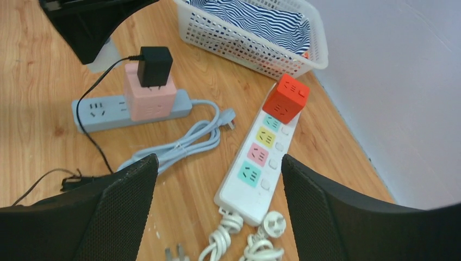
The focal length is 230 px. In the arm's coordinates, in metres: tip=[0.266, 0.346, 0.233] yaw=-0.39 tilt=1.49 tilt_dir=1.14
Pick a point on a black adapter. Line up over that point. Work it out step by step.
Black adapter: at (154, 66)
Where the gripper would land: (160, 229)
Error right in the image ≈ -0.055 m
Error up in the image ≈ 0.156 m
Image right, in the arm's axes = (cos(yaw), sin(yaw)) = (cos(-0.39), sin(-0.39)) = (0.925, -0.380)
Image up, in the arm's axes = (-sin(yaw), cos(yaw)) = (0.380, 0.925)
Move = error right × image right + error up × image up = -0.055 × (0.925, -0.380) + 0.156 × (0.380, 0.925) = (0.008, 0.165) m
Goal = tip + move = (0.266, 0.346) + (0.008, 0.165) = (0.274, 0.511) m
Distance to move = √(0.008² + 0.165²) = 0.165 m
Lined up before the move (within 0.02 m)? 0.165 ≥ 0.02, so no
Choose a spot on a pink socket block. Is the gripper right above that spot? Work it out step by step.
Pink socket block: at (258, 154)
Where the gripper would land: (160, 229)
Error right in the image ≈ 0.138 m
Error up in the image ≈ 0.123 m
Image right, in the arm's axes = (cos(yaw), sin(yaw)) = (cos(-0.39), sin(-0.39)) = (0.925, -0.380)
Image up, in the arm's axes = (-sin(yaw), cos(yaw)) = (0.380, 0.925)
Move = error right × image right + error up × image up = 0.138 × (0.925, -0.380) + 0.123 × (0.380, 0.925) = (0.174, 0.061) m
Goal = tip + move = (0.266, 0.346) + (0.174, 0.061) = (0.440, 0.407) m
Distance to move = √(0.174² + 0.061²) = 0.184 m
Lined up (within 0.02 m)? 0.184 ≥ 0.02, so no
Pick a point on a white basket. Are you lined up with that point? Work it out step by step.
White basket: at (277, 62)
Where the gripper would land: (160, 229)
Error right in the image ≈ 0.178 m
Error up in the image ≈ 0.333 m
Image right, in the arm's axes = (cos(yaw), sin(yaw)) = (cos(-0.39), sin(-0.39)) = (0.925, -0.380)
Image up, in the arm's axes = (-sin(yaw), cos(yaw)) = (0.380, 0.925)
Move = error right × image right + error up × image up = 0.178 × (0.925, -0.380) + 0.333 × (0.380, 0.925) = (0.291, 0.240) m
Goal = tip + move = (0.266, 0.346) + (0.291, 0.240) = (0.557, 0.586) m
Distance to move = √(0.291² + 0.240²) = 0.377 m
Lined up (within 0.02 m)? 0.377 ≥ 0.02, so no
